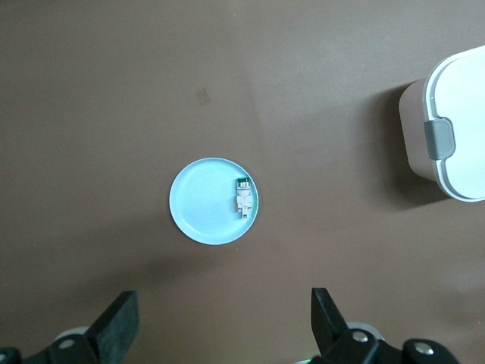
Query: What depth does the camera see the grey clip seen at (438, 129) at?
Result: 17.9in
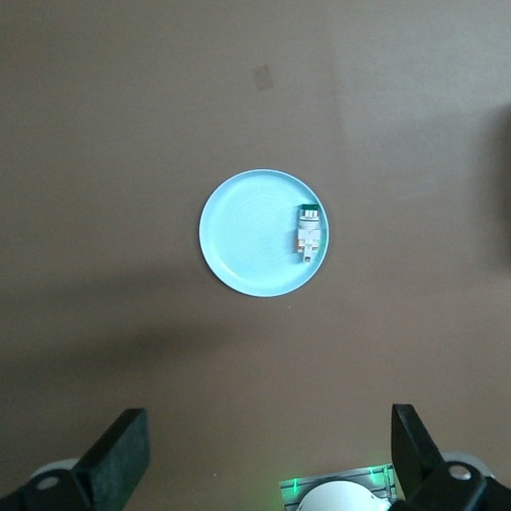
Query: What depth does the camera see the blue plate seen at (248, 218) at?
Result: 23.6in
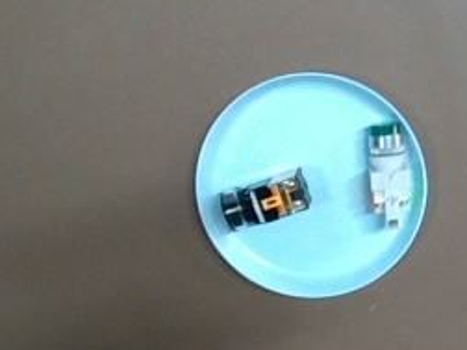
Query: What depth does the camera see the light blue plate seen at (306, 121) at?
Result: 22.5in
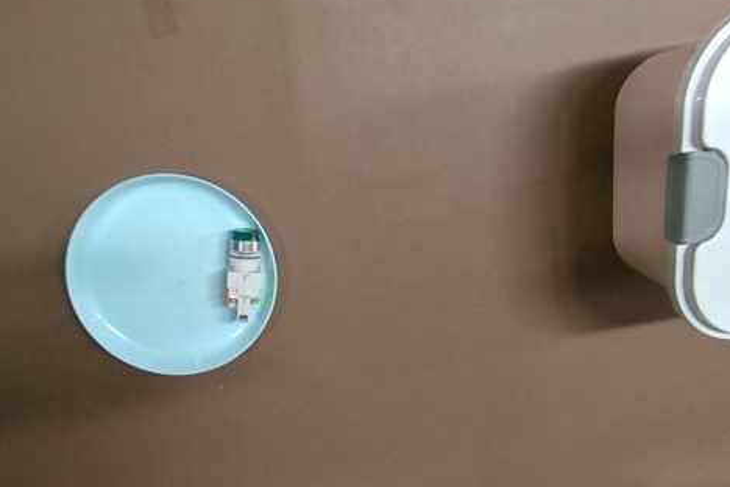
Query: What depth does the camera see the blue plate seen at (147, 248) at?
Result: 21.3in
